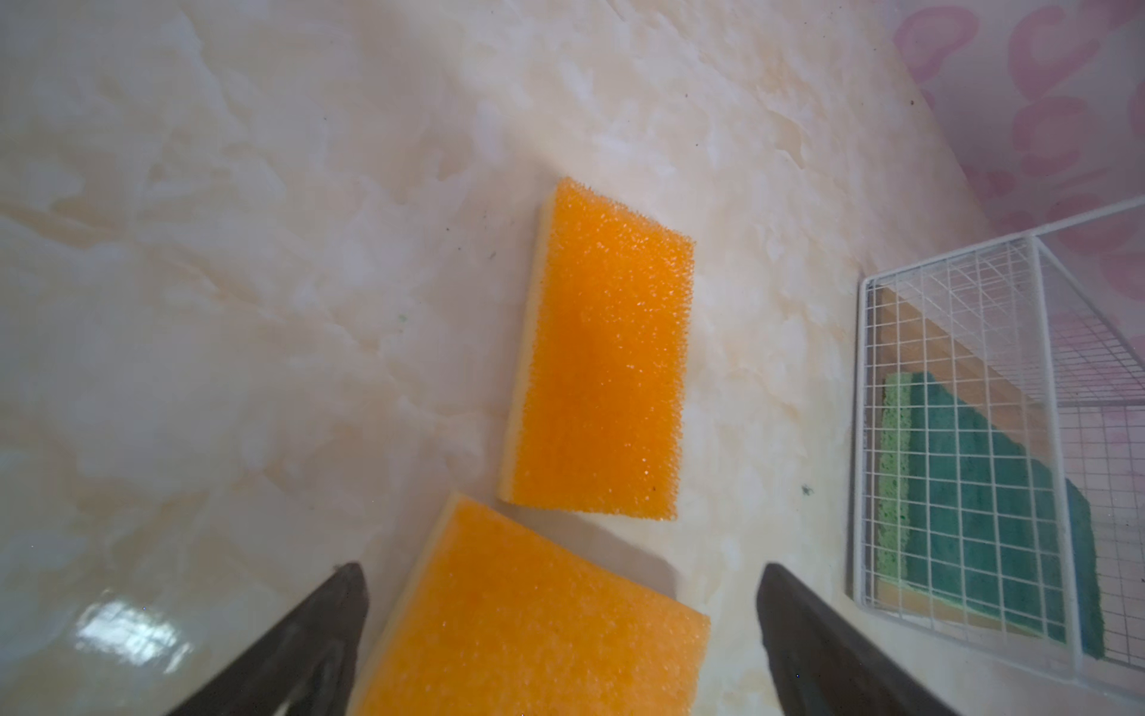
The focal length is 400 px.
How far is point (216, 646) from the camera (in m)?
0.107
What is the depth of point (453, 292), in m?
0.149
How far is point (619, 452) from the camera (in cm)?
15.2
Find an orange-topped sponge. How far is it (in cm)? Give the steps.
Pixel: (598, 396)
Edges: (586, 511), (624, 206)
Apparent size = √((624 − 586)² + (511 − 206)²) = 307 px
Real size ≈ 11.4 cm
Distance from the camera = focal length × real size ÷ apparent size = 400 × 11.4 ÷ 307 = 14.9 cm
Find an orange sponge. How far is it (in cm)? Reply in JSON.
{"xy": [514, 630], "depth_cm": 12.7}
